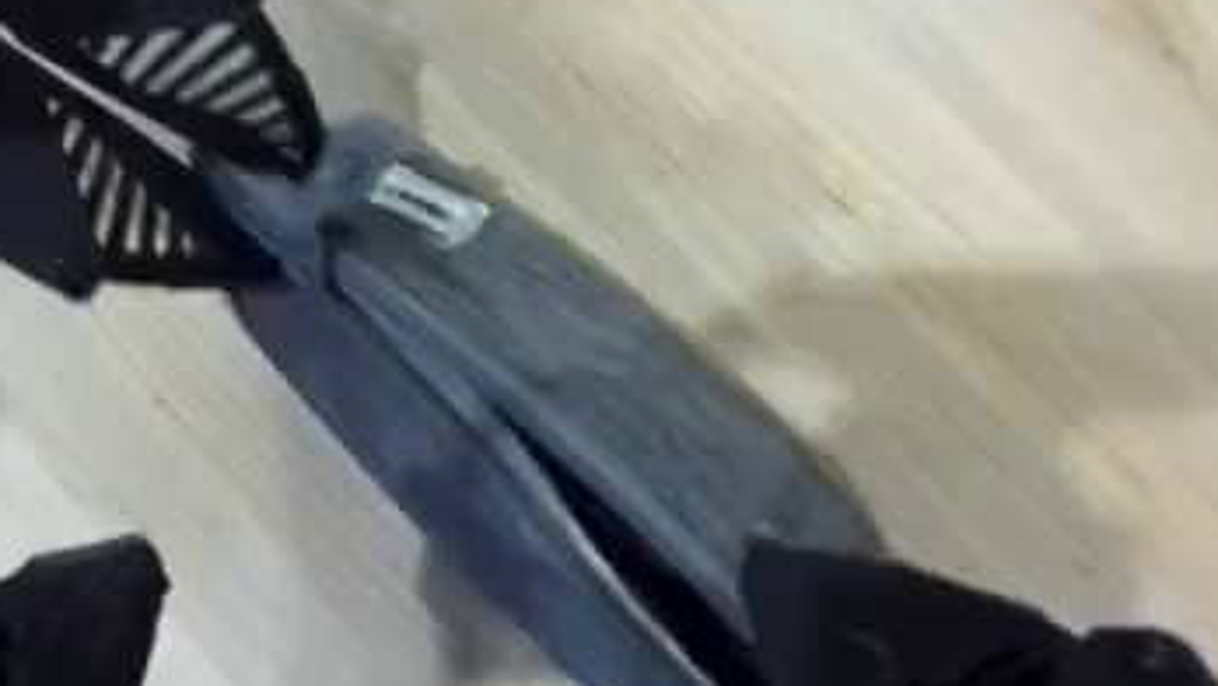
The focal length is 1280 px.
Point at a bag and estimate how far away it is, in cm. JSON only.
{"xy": [530, 425], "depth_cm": 29.5}
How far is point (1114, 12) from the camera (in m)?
0.334
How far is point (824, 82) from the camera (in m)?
0.354
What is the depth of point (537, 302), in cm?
32.6
